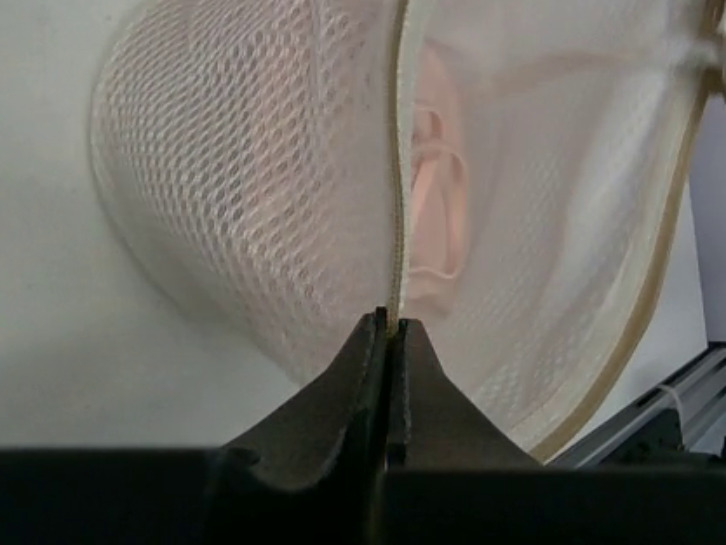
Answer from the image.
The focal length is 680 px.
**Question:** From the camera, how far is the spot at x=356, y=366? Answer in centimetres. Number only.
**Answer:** 11.2

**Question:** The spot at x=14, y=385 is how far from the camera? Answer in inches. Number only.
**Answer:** 8.9

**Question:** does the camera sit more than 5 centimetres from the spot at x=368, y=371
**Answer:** yes

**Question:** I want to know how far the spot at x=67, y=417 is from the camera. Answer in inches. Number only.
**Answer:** 9.3

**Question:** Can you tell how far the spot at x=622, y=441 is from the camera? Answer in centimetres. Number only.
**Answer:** 52.5

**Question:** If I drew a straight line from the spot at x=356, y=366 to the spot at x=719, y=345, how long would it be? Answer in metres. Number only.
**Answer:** 0.743

